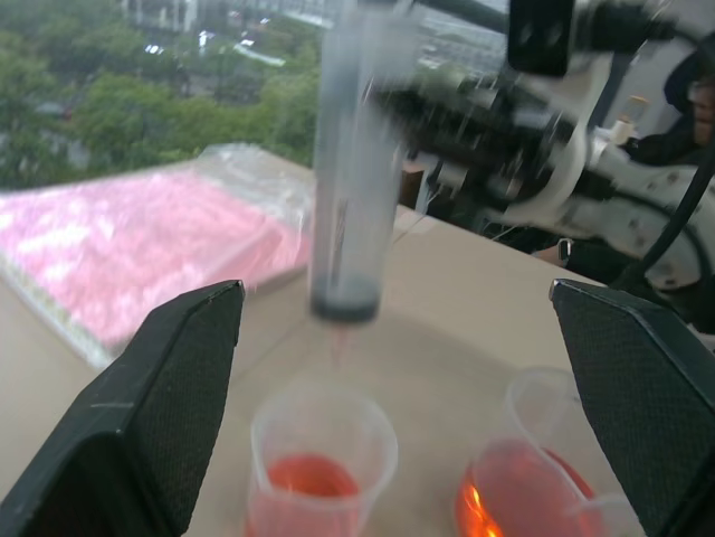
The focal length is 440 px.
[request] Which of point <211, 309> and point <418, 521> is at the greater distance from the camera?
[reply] Point <418, 521>
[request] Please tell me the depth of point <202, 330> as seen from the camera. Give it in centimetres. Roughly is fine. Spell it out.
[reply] Eight centimetres
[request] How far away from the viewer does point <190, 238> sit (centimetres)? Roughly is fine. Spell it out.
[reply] Forty-seven centimetres
